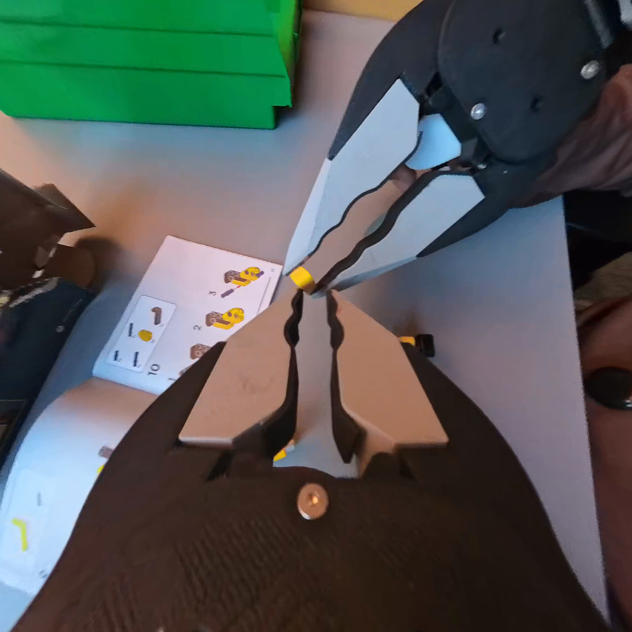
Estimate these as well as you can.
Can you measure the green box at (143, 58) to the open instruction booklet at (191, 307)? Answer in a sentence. My estimate is 19.8 centimeters.
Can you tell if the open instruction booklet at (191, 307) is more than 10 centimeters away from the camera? yes
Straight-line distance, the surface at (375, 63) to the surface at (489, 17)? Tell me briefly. ~4.2 centimeters
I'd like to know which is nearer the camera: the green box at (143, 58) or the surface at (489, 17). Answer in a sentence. The surface at (489, 17) is nearer the lens.
